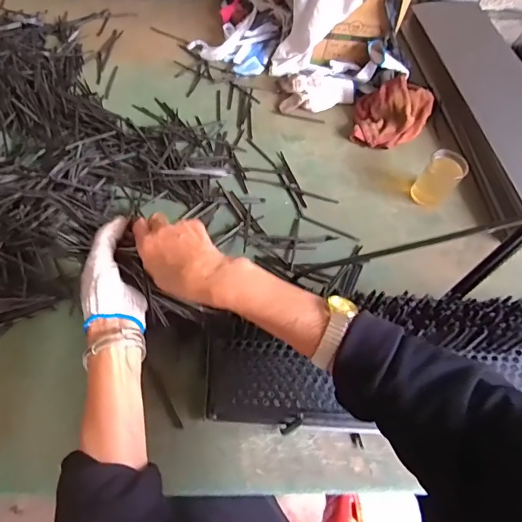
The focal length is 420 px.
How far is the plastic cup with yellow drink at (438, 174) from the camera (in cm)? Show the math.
Edge pixels: (458, 154), (417, 204)
Actual size ≈ 10.7 cm
Size in the image = √((458 - 417)² + (204 - 154)²) = 65 px
Distance from the camera = focal length · actual size / size in the image = 420 · 10.7 / 65 = 69.1 cm
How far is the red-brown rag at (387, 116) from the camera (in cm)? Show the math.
Edge pixels: (353, 111), (432, 111)
Actual size ≈ 14.8 cm
Size in the image = 432 - 353 = 79 px
Distance from the camera = focal length · actual size / size in the image = 420 · 14.8 / 79 = 78.7 cm
